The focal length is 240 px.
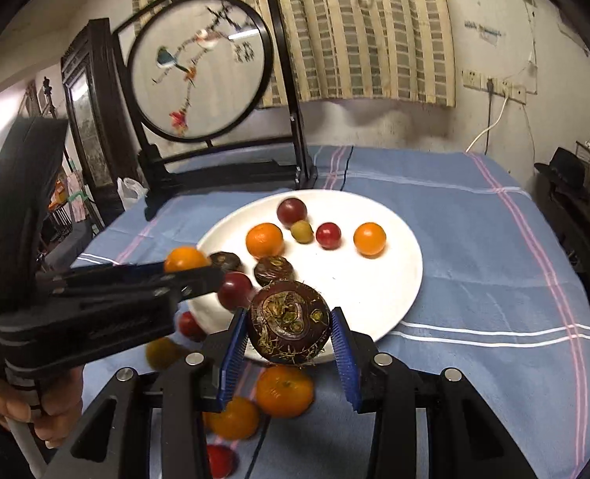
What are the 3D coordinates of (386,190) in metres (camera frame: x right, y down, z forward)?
(0.158, -0.086, 0.395)

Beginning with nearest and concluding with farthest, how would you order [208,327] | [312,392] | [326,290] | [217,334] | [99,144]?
1. [217,334]
2. [312,392]
3. [208,327]
4. [326,290]
5. [99,144]

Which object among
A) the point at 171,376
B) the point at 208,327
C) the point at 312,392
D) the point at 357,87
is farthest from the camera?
the point at 357,87

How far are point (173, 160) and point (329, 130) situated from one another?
76.2 cm

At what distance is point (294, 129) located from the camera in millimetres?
354

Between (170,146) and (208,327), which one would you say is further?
(170,146)

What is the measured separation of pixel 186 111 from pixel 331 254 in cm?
36.3

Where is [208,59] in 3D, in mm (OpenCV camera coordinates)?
(-142, -306, 306)

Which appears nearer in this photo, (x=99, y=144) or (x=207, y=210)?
(x=207, y=210)

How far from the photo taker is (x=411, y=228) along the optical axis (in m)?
0.308

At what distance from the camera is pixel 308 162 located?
1.346 feet

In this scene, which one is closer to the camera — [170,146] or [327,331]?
[327,331]

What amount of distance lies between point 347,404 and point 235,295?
140mm

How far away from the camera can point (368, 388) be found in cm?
6.6

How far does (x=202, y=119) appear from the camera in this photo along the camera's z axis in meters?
0.379

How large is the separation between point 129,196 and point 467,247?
1.400 m

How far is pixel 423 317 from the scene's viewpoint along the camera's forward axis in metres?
0.202

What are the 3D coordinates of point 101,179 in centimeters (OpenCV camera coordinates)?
(-139.4, -46.0, 130.3)

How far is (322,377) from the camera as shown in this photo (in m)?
0.175

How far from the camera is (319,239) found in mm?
285

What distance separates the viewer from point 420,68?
61.7 centimetres

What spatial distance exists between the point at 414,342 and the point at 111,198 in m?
1.897

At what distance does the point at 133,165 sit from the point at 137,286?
168.5 cm
